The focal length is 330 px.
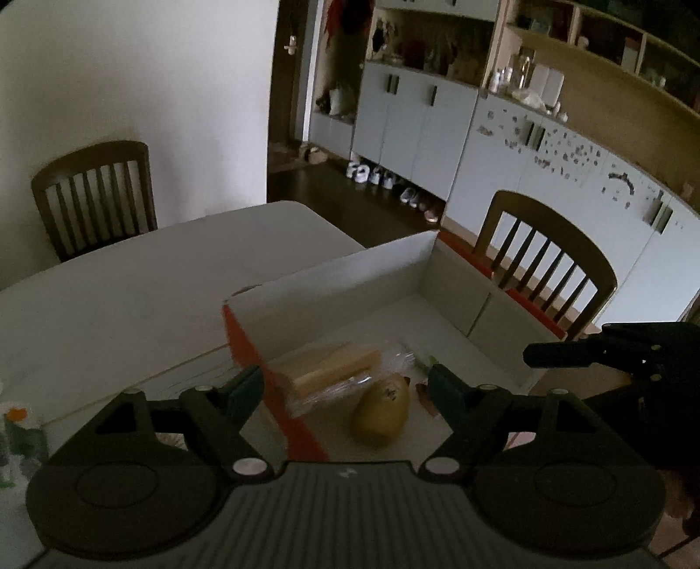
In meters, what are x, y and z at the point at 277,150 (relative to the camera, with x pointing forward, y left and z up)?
(2.789, 0.645, 1.294)

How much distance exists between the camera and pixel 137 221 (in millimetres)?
975

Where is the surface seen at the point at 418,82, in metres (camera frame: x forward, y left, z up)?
(1.790, -0.467, 1.364)

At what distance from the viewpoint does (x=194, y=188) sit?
3.737 ft

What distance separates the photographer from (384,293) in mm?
403

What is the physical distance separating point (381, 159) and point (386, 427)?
7.683ft

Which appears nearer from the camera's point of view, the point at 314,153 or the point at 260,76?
the point at 260,76

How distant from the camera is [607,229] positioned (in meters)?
1.25

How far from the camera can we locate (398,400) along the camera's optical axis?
10.90 inches

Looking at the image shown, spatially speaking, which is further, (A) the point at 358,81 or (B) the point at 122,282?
(A) the point at 358,81

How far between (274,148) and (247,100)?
1896 millimetres

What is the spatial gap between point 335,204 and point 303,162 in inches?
30.34

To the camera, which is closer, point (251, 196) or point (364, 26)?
point (251, 196)

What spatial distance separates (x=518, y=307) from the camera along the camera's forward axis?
32.2 cm

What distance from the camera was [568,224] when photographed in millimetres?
716

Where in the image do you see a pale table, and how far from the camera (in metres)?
(131, 280), 0.393 metres

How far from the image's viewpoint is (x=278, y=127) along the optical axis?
2.79 metres

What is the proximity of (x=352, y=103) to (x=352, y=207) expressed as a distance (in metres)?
1.12
